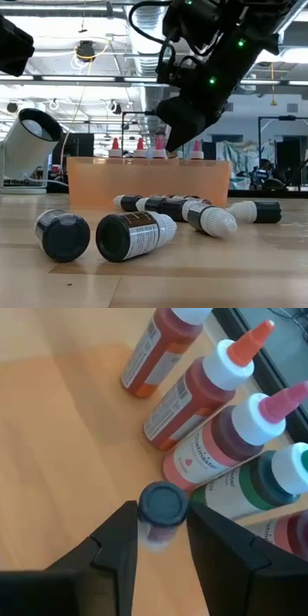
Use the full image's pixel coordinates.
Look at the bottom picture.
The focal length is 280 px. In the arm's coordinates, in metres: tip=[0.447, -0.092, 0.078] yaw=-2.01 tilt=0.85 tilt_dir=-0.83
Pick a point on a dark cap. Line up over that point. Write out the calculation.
Dark cap: pixel (162, 505)
Spot straight below the gripper: (162, 510)
Gap right in the image ≈ -0.002 m
Gap up in the image ≈ 0.000 m
Image right, in the arm's axes = (cos(yaw), sin(yaw)) = (cos(-2.01), sin(-2.01)) = (-0.425, -0.905)
Image up, in the arm's axes = (-sin(yaw), cos(yaw)) = (0.905, -0.425)
Move = gap right × image right + gap up × image up = -0.002 × (-0.425, -0.905) + 0.000 × (0.905, -0.425) = (0.001, 0.002) m
Target = tip + move = (0.447, -0.092) + (0.001, 0.002) = (0.448, -0.090) m
Distance to move = √(0.001² + 0.002²) = 0.002 m
Lined up before moving (within 0.02 m)? 0.002 < 0.02, so yes
